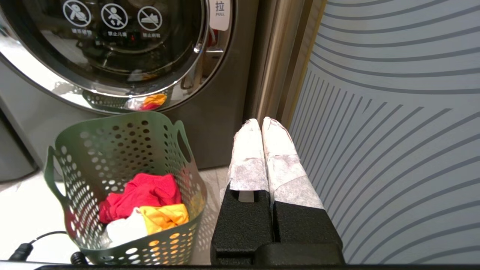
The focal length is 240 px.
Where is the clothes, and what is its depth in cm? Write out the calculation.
Location: (144, 210)
Endpoints: (145, 221), (185, 208)
Apparent size = √((185 − 145)² + (221 − 208)²) = 42 px
Actual size ≈ 11.5 cm
Depth = focal length × actual size ÷ apparent size = 240 × 11.5 ÷ 42 = 65.7 cm
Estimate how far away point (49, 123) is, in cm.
67.0
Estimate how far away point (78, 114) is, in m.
0.671
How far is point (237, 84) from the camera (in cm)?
73.9
